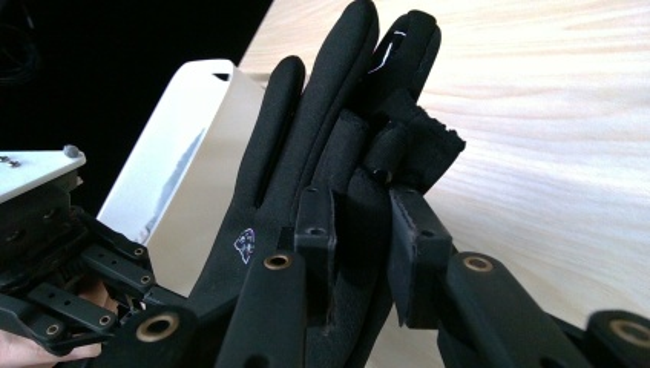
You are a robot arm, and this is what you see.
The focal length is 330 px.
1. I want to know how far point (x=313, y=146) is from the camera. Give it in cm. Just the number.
10
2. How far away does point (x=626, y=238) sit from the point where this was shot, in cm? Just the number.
17
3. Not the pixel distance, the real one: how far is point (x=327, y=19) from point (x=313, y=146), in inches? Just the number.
16
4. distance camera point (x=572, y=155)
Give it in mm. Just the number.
195
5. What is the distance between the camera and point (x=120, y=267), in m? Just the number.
0.20
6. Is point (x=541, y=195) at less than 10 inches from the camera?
yes
